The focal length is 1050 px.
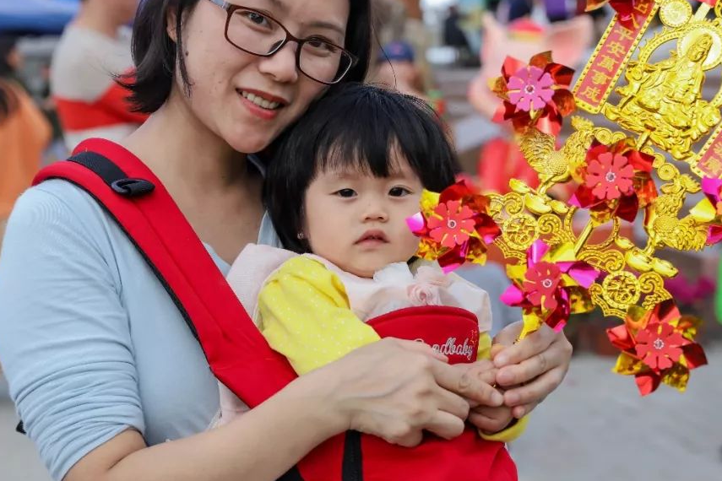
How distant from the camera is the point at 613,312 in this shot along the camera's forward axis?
1539mm

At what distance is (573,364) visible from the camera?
6453mm

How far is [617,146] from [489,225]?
0.22 m

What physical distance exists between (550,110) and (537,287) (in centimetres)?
28

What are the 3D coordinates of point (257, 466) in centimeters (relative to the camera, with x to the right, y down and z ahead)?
(-14, 31, 145)

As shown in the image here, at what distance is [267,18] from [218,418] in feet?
2.09

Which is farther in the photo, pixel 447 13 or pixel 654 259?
pixel 447 13

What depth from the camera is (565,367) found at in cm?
171

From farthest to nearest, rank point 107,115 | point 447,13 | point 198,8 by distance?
point 447,13, point 107,115, point 198,8

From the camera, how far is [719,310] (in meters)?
4.52

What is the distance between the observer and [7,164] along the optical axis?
5562mm

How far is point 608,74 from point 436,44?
14231 mm

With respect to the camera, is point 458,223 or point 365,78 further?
point 365,78

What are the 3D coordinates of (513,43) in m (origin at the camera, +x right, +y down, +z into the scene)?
(0.99, -1.28, 6.81)

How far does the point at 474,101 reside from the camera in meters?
7.09

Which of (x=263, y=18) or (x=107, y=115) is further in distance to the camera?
(x=107, y=115)

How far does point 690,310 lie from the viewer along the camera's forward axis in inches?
264

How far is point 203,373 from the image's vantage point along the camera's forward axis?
161cm

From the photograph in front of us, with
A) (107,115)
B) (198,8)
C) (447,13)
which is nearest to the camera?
(198,8)

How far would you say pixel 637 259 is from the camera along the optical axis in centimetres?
154

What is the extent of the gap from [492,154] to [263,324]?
14.5 feet

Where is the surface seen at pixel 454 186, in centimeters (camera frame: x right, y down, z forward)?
(14, -8, 155)

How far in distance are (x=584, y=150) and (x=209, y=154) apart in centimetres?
67
